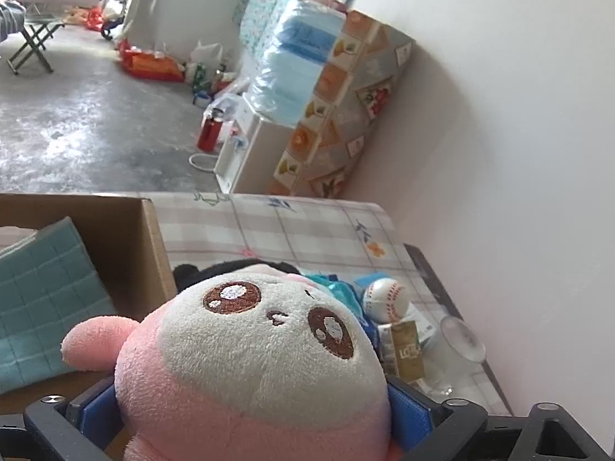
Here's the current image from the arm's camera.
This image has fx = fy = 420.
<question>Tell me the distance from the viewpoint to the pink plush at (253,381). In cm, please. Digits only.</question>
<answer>8.9</answer>
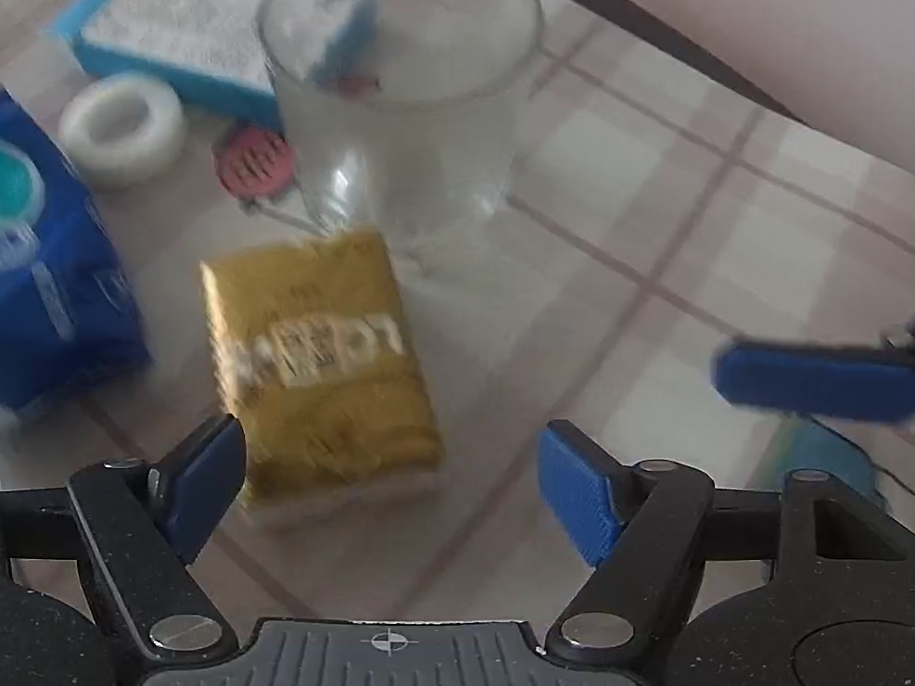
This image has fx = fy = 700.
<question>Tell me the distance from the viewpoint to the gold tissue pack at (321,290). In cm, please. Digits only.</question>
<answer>17.1</answer>
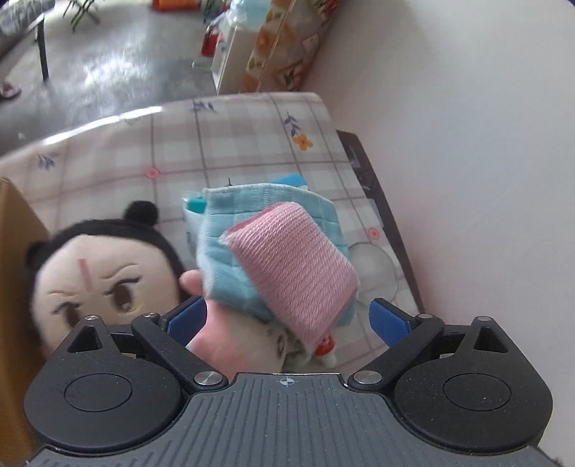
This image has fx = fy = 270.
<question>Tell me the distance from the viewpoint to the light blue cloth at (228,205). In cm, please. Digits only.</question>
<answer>24.5</answer>
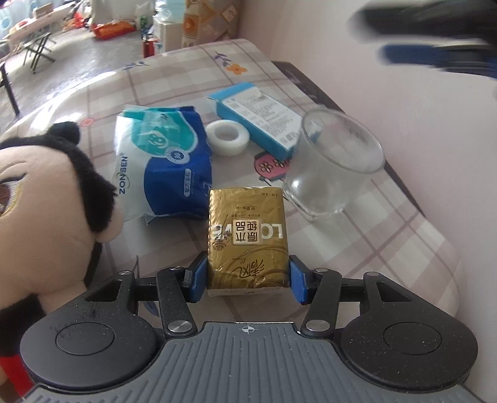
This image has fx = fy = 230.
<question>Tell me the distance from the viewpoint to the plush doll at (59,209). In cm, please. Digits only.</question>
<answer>9.0</answer>
